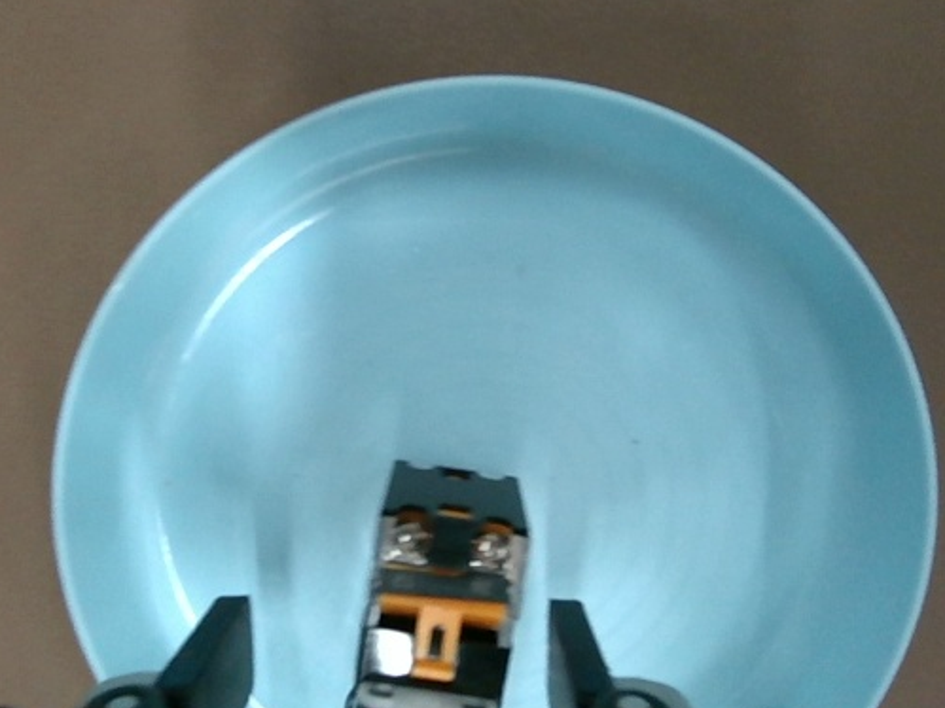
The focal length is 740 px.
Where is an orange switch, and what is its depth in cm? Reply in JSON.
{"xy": [438, 606], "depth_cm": 13.9}
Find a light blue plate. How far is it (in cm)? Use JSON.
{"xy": [589, 294], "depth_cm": 15.7}
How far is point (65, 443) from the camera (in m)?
0.15
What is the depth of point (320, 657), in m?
0.17
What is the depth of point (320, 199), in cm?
15.2
